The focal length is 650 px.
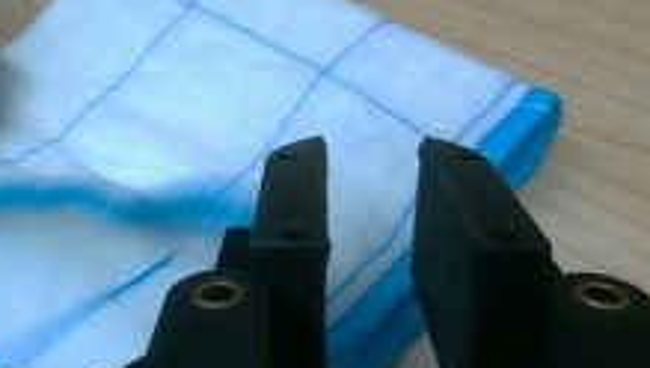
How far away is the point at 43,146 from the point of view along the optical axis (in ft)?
0.530

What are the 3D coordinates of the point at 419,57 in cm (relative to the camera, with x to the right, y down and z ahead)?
(2.4, -3.2, 16.2)

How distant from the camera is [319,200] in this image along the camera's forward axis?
8.5 centimetres

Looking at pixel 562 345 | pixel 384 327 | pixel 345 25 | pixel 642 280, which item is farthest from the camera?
pixel 345 25

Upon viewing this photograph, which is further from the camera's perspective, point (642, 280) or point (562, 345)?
point (642, 280)

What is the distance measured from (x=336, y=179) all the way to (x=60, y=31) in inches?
3.80

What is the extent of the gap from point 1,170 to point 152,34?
0.176ft

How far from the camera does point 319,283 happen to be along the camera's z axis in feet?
0.249

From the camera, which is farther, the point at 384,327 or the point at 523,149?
the point at 523,149

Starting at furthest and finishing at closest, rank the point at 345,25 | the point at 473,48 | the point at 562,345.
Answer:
1. the point at 473,48
2. the point at 345,25
3. the point at 562,345

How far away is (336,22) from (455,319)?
4.27 inches

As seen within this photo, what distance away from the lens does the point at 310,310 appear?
0.077m

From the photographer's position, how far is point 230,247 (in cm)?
8.7

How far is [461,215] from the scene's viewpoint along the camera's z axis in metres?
0.080

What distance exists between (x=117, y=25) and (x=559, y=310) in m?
0.148

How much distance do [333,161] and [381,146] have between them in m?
0.012

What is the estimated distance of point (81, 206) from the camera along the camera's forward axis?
14.9 centimetres

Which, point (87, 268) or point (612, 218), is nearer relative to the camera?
point (87, 268)

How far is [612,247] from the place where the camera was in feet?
0.505

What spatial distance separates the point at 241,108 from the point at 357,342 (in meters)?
0.071

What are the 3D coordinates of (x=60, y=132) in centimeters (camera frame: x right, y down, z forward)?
(-6.8, -1.3, 16.4)

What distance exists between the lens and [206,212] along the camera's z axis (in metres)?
0.140

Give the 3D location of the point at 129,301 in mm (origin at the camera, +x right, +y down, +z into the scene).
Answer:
(-38, 23, 125)
